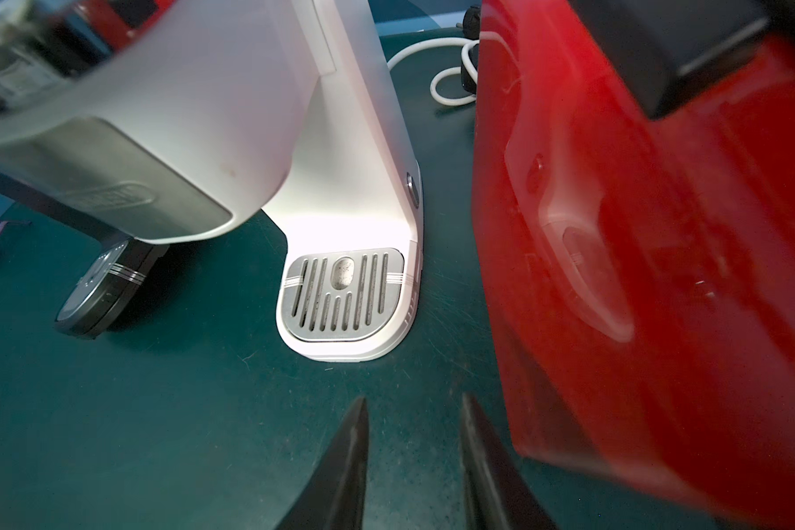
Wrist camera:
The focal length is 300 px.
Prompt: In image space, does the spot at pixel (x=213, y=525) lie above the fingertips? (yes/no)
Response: No.

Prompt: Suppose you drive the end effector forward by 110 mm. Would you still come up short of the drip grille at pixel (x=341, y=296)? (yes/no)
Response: Yes.

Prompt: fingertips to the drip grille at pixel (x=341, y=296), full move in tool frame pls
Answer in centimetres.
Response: It's 5.3 cm to the left, 4.3 cm down and 13.8 cm forward in the gripper's frame.

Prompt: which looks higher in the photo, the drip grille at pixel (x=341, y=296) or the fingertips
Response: In the photo, the drip grille at pixel (x=341, y=296) appears higher than the fingertips.

